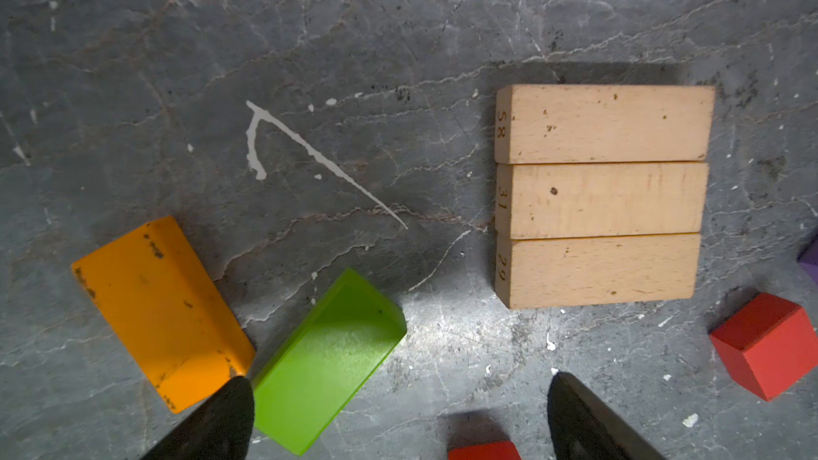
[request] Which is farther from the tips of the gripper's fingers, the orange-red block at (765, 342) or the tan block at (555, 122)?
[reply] orange-red block
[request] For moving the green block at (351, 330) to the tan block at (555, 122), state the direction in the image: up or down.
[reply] up
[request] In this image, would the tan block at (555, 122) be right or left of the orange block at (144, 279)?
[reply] right
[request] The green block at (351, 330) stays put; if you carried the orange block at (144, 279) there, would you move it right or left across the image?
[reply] right
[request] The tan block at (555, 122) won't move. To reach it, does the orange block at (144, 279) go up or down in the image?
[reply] up
